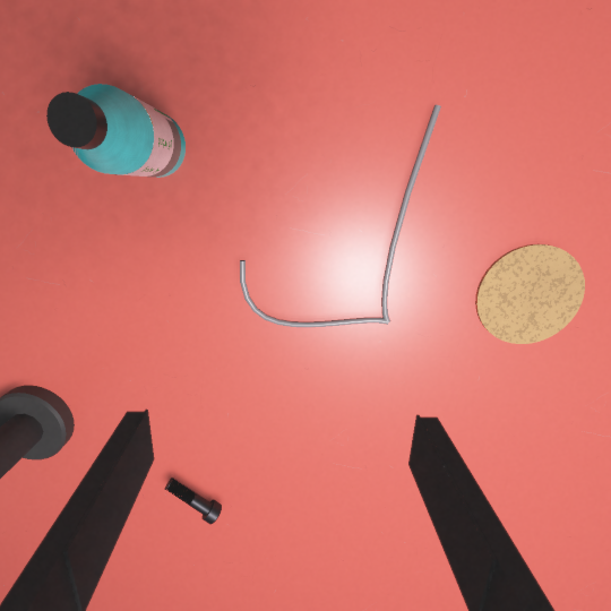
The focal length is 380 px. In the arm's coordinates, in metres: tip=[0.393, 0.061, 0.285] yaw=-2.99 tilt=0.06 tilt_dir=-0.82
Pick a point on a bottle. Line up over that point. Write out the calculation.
Bottle: pixel (117, 131)
Spot straight below the gripper: (293, 257)
Error right in the image ≈ -0.115 m
Error up in the image ≈ 0.101 m
Image right, in the arm's axes = (cos(yaw), sin(yaw)) = (cos(-2.99), sin(-2.99)) = (-0.989, -0.151)
Image up, in the arm's axes = (-sin(yaw), cos(yaw)) = (0.151, -0.989)
Move = error right × image right + error up × image up = -0.115 × (-0.989, -0.151) + 0.101 × (0.151, -0.989) = (0.129, -0.083) m
Target = tip + move = (0.393, 0.061) + (0.129, -0.083) = (0.522, -0.022) m
Distance to move = √(0.129² + (-0.083)²) = 0.153 m
Lined up before moving (within 0.02 m)? 0.153 ≥ 0.02, so no
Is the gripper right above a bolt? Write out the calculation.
Bolt: pixel (195, 500)
Spot straight below the gripper: (293, 257)
Error right in the image ≈ -0.112 m
Error up in the image ≈ -0.295 m
Image right, in the arm's axes = (cos(yaw), sin(yaw)) = (cos(-2.99), sin(-2.99)) = (-0.989, -0.151)
Image up, in the arm's axes = (-sin(yaw), cos(yaw)) = (0.151, -0.989)
Move = error right × image right + error up × image up = -0.112 × (-0.989, -0.151) + (-0.295) × (0.151, -0.989) = (0.066, 0.309) m
Target = tip + move = (0.393, 0.061) + (0.066, 0.309) = (0.459, 0.370) m
Distance to move = √(0.066² + 0.309²) = 0.316 m
Lined up (within 0.02 m)? 0.316 ≥ 0.02, so no
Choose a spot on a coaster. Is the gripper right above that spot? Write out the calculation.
Coaster: pixel (530, 293)
Spot straight below the gripper: (293, 257)
Error right in the image ≈ 0.236 m
Error up in the image ≈ -0.030 m
Image right, in the arm's axes = (cos(yaw), sin(yaw)) = (cos(-2.99), sin(-2.99)) = (-0.989, -0.151)
Image up, in the arm's axes = (-sin(yaw), cos(yaw)) = (0.151, -0.989)
Move = error right × image right + error up × image up = 0.236 × (-0.989, -0.151) + (-0.030) × (0.151, -0.989) = (-0.238, -0.006) m
Target = tip + move = (0.393, 0.061) + (-0.238, -0.006) = (0.155, 0.055) m
Distance to move = √((-0.238)² + (-0.006)²) = 0.238 m
Lined up (within 0.02 m)? 0.238 ≥ 0.02, so no
